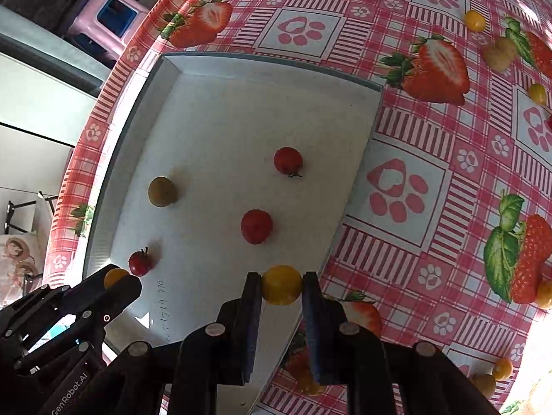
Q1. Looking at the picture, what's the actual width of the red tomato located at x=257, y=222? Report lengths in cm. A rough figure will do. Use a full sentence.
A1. The physical width of the red tomato located at x=257, y=222 comes out to 2 centimetres.

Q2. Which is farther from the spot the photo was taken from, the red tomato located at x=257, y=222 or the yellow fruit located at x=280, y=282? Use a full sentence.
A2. Seen from the camera, of the red tomato located at x=257, y=222 and the yellow fruit located at x=280, y=282 the further one is the red tomato.

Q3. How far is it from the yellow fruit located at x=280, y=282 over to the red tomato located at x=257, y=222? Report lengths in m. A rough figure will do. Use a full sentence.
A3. The yellow fruit located at x=280, y=282 and the red tomato located at x=257, y=222 sit about 0.07 metres from each other.

